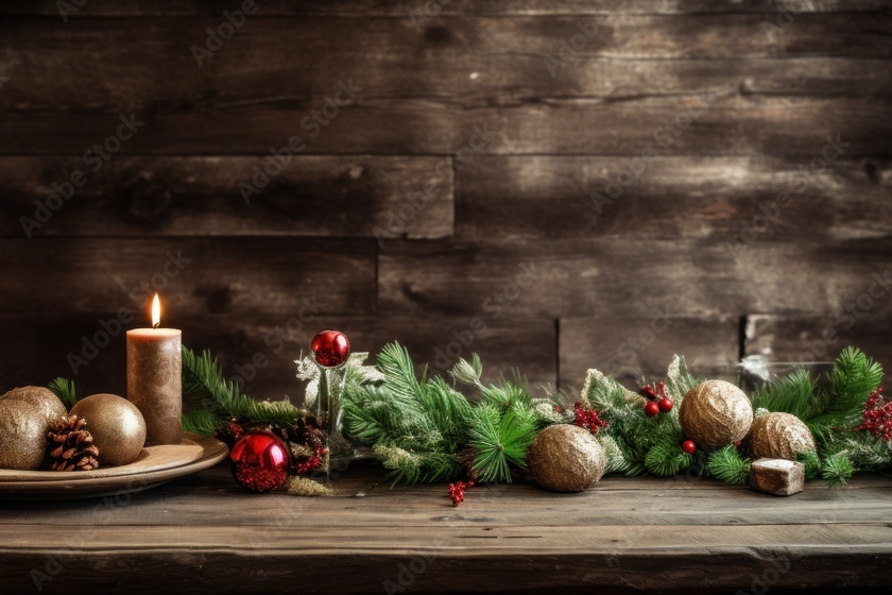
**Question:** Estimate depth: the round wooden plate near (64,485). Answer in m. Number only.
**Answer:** 1.16

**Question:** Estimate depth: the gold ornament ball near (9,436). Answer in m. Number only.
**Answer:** 1.18

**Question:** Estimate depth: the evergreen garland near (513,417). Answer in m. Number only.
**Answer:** 1.32

